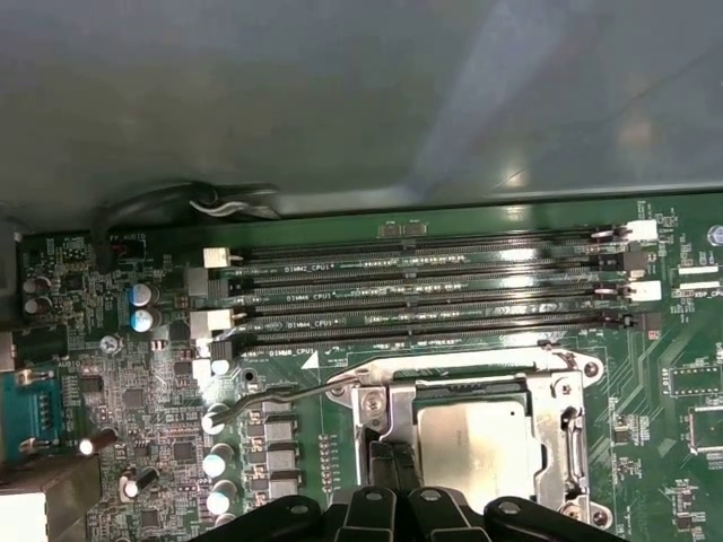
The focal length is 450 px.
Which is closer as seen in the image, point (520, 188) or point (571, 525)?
point (571, 525)

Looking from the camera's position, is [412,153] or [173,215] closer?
[412,153]

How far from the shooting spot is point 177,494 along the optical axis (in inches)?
6.46

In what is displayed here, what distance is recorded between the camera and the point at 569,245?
0.163 meters

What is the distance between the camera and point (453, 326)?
16.3 centimetres

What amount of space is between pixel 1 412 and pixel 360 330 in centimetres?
12.6

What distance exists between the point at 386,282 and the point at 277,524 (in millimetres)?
91

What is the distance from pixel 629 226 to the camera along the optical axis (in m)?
0.149

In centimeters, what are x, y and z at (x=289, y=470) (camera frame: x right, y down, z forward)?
(-2.6, 7.0, 16.0)

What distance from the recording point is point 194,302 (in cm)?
16.4

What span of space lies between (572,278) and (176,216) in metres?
0.143

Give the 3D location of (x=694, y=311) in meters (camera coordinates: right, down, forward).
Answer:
(0.125, 0.013, 0.166)

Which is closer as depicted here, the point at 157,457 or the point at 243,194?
the point at 243,194

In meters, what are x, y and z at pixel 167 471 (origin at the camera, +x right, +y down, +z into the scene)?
(-0.072, 0.072, 0.164)

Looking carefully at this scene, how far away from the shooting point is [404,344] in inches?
6.45

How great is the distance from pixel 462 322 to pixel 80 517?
0.150m

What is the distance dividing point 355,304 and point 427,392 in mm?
41

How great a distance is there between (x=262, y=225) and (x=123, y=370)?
2.93 inches

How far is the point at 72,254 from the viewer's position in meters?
0.163

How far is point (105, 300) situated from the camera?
164 millimetres

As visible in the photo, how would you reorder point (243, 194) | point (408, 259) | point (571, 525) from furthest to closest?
point (408, 259) > point (243, 194) > point (571, 525)

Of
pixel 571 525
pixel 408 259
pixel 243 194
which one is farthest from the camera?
pixel 408 259

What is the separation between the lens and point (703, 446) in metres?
0.167
